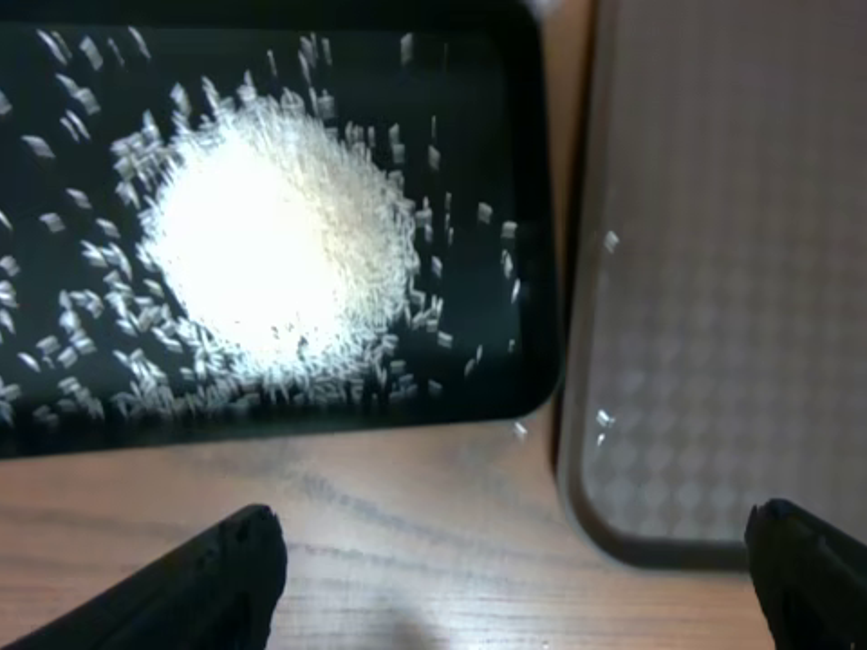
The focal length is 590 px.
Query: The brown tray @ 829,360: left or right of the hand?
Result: right
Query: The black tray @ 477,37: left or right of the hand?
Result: left
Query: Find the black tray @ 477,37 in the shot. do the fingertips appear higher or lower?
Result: lower
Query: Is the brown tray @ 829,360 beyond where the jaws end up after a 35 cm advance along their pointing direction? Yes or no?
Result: no
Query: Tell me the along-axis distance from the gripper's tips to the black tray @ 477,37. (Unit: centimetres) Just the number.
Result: 23.6
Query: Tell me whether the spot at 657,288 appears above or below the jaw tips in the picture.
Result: above
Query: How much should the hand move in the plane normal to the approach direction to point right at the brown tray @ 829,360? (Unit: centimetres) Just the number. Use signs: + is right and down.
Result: [16.4, 7.5]
